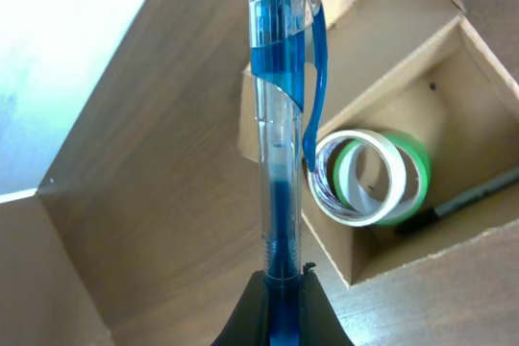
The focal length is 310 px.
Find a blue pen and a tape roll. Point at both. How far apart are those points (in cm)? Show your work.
Blue pen: pixel (276, 14), depth: about 6.1 cm
Tape roll: pixel (349, 216), depth: about 30.6 cm
Difference across the image: about 9.8 cm
Depth difference = 30.6 - 6.1 = 24.5 cm
Distance = sqrt(difference across the image^2 + depth difference^2) = sqrt(9.8^2 + 24.5^2) = 26.4 cm
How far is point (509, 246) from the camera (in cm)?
30.2
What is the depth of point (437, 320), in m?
0.353
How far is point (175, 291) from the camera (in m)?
0.606
